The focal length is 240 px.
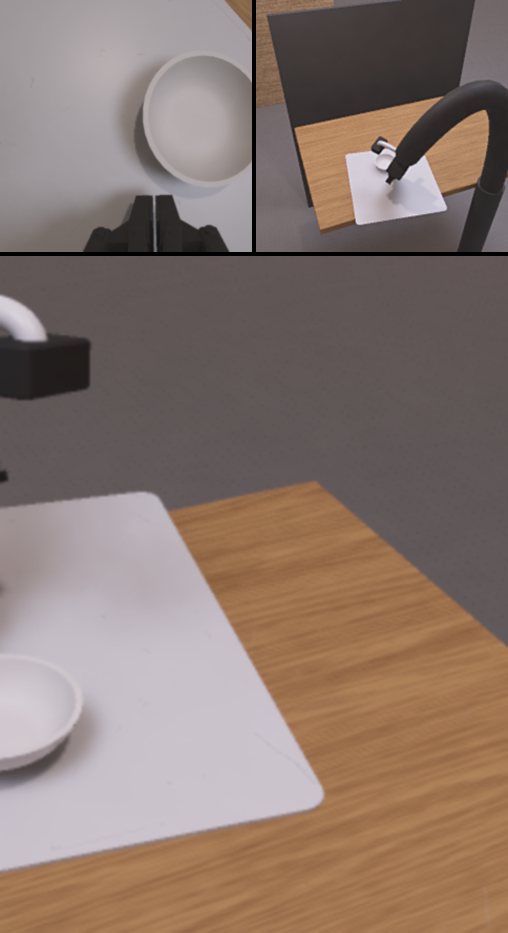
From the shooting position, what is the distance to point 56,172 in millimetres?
139

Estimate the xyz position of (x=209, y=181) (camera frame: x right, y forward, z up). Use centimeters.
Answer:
(4.5, 12.8, -3.1)

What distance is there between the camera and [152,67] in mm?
154

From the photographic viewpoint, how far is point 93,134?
0.473ft

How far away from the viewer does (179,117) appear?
14.8 centimetres

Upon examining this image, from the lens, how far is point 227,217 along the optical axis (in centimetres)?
15.0

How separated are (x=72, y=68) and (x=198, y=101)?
80 millimetres

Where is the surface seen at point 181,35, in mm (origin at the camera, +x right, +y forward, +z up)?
(38, 159, 61)

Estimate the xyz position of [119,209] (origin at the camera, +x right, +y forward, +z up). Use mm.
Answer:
(-4, 142, -49)

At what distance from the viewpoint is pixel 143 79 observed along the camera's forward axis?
0.498ft

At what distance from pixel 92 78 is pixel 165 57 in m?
0.05

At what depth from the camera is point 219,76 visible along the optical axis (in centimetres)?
14.6

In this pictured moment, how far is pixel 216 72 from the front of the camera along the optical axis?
0.475ft

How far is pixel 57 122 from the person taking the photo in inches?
5.59
